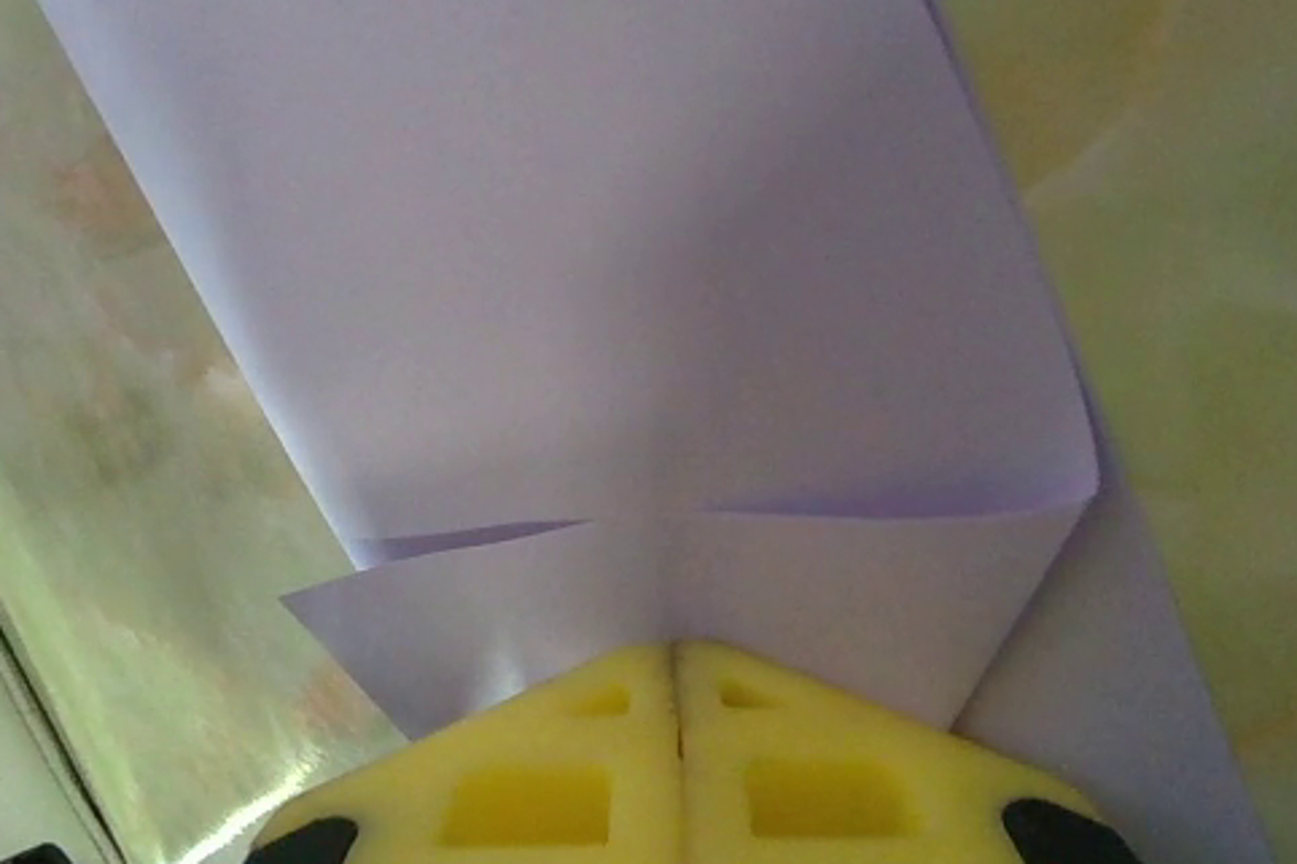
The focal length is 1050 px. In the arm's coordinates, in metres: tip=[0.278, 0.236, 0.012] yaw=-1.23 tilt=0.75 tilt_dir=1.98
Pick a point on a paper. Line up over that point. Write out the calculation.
Paper: pixel (571, 173)
Spot straight below the gripper: (695, 676)
Offset right in the picture ≈ -0.014 m
Offset up in the picture ≈ 0.045 m
Picture right, in the arm's axes = (cos(yaw), sin(yaw)) = (cos(-1.23), sin(-1.23)) = (0.334, -0.942)
Picture up, in the arm's axes = (-sin(yaw), cos(yaw)) = (0.942, 0.334)
Move = offset right · picture right + offset up · picture up = -0.014 · (0.334, -0.942) + 0.045 · (0.942, 0.334) = (0.038, 0.028) m
Target = tip + move = (0.278, 0.236) + (0.038, 0.028) = (0.316, 0.264) m
Distance to move = √(0.038² + 0.028²) = 0.047 m
Lined up already (within 0.02 m)? 0.047 ≥ 0.02, so no
